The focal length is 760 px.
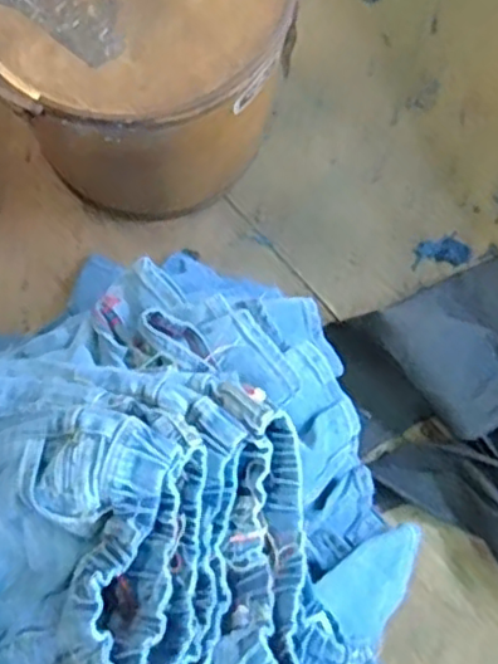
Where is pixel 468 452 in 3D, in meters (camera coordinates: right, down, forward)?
(0.286, 0.150, 1.046)

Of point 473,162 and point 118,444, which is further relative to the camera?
point 473,162

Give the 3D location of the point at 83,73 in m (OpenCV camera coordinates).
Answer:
(-0.163, -0.255, 0.719)

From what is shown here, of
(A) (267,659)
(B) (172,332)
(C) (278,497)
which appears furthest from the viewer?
(B) (172,332)

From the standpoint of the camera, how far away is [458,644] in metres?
1.071

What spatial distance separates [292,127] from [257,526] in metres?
0.679

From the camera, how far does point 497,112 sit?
1151 mm

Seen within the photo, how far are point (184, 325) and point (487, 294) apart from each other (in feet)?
1.790

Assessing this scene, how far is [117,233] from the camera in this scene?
1.115m

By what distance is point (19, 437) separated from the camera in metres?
0.601

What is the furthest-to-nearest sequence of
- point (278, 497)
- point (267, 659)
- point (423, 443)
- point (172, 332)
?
point (423, 443), point (172, 332), point (278, 497), point (267, 659)

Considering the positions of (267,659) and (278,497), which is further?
(278,497)

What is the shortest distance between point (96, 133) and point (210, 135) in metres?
0.141

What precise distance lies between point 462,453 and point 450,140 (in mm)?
458

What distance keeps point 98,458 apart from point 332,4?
34.21 inches

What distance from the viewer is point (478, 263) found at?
1117mm

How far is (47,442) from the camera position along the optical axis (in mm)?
590

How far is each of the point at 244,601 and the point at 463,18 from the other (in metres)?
0.953

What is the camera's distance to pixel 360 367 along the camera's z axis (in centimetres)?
104.2

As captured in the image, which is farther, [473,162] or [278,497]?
[473,162]

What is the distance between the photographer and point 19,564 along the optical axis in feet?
2.066

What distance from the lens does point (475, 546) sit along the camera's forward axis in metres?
1.073

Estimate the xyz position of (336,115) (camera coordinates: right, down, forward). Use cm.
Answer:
(13.3, -32.9, 112.3)
